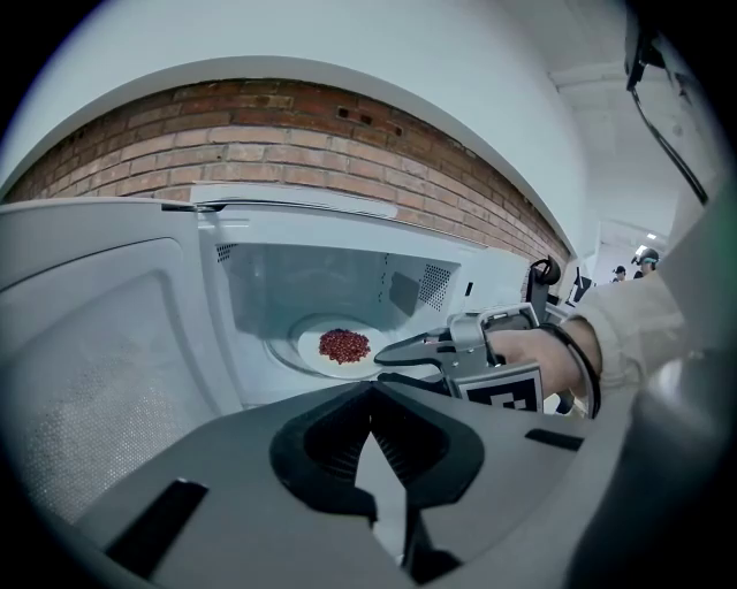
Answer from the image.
Question: Along the viewing direction, how far away is point (x=230, y=162)?
Answer: 33.7 centimetres

Question: Along the viewing direction, how far away is point (x=293, y=167)?
Answer: 40.6 centimetres

Question: Along the viewing direction, how far away is the microwave at (x=287, y=272)?
Answer: 38.6 centimetres

Question: Along the viewing direction, how far away is point (x=358, y=444)?
Answer: 9.1 centimetres

Question: Along the viewing direction, how far away is point (x=457, y=273)?
Answer: 22.6 centimetres

Question: Along the viewing direction, how far away is point (x=407, y=239)?
Answer: 17.4 centimetres

Question: whether point (x=432, y=170) is farther from the viewer than point (x=241, y=209)
Answer: yes

